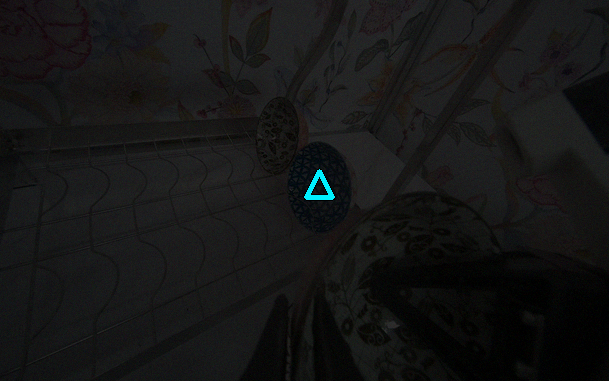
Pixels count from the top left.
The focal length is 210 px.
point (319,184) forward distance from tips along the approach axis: 21 cm.
